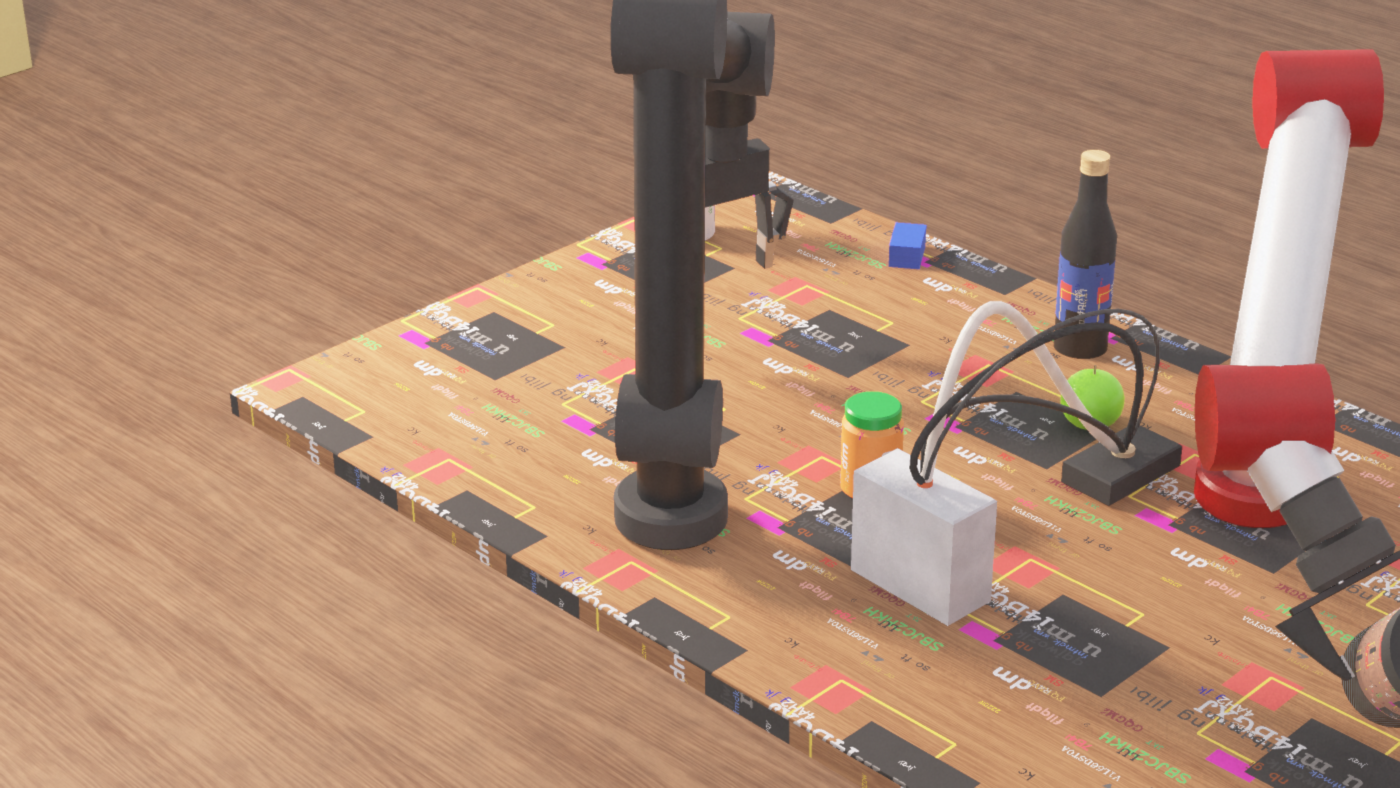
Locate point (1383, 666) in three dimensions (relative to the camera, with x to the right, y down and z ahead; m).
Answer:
(0.513, 0.204, 1.838)

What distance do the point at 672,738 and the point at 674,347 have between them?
1.25 meters

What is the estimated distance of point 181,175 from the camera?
5.07 metres

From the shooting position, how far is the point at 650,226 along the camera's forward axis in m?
2.24

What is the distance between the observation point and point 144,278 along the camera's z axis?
466.5 cm

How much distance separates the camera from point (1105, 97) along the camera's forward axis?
5.39 meters

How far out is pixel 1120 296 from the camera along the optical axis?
4.58 m

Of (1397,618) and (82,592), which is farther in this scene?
(82,592)

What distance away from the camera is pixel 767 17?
98.52 inches

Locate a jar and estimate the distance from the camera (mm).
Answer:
(869, 432), 2401 mm

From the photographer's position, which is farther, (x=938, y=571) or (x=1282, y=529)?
(x=1282, y=529)

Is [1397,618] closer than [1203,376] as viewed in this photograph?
Yes

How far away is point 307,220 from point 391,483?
2.48 meters

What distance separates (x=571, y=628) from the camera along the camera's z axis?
3659 mm

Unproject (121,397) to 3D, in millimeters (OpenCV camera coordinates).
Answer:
(-1008, 6, 4270)

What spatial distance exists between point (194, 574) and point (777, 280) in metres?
1.34

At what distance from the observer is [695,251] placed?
2.26 meters

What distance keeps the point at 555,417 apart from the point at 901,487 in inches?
19.07
